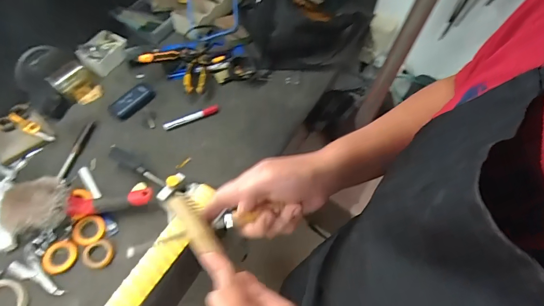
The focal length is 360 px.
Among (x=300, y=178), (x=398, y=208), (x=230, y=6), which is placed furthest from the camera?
(x=230, y=6)

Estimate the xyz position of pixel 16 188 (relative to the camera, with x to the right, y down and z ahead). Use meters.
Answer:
(-0.490, 0.068, 0.685)

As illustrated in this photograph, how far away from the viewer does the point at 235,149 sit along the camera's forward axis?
866mm

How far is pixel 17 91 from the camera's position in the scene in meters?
0.85

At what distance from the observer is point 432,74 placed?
3.593ft

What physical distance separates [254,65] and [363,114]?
33.8cm

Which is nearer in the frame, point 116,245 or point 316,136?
point 116,245

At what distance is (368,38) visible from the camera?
1082 millimetres

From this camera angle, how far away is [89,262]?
691 millimetres

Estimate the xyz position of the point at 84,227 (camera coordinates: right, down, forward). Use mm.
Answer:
(-380, 151, 724)

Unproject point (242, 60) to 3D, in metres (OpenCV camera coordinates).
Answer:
(-0.078, -0.246, 0.947)

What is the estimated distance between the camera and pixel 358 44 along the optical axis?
1.06m

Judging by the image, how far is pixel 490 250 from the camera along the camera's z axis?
0.615 feet

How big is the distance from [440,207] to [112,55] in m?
0.88

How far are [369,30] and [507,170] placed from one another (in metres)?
0.94

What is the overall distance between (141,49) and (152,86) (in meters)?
0.11

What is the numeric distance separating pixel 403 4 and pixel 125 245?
970 millimetres

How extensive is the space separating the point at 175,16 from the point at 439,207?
91.3 centimetres

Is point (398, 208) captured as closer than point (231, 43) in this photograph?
Yes

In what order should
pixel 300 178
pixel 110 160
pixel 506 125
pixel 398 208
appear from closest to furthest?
pixel 506 125
pixel 398 208
pixel 300 178
pixel 110 160

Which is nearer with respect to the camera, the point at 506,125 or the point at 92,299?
the point at 506,125

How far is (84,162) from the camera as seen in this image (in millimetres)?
807

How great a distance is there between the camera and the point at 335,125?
128.6 centimetres
